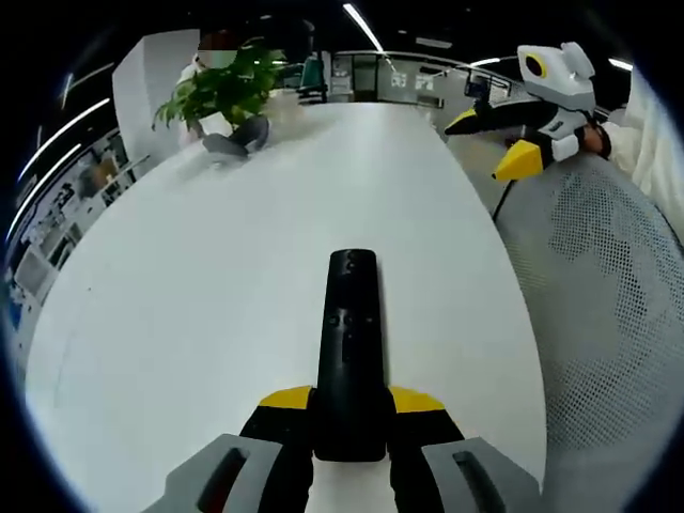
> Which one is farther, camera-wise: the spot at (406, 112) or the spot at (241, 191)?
The spot at (406, 112)
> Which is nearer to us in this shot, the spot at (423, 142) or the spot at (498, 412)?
The spot at (498, 412)
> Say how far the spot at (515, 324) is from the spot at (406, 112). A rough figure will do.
Approx. 1009mm
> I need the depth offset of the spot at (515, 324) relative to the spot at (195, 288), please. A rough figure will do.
Approx. -30mm
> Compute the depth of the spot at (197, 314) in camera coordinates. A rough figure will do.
Approx. 157mm
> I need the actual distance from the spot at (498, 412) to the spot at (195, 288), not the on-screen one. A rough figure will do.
Approx. 266mm
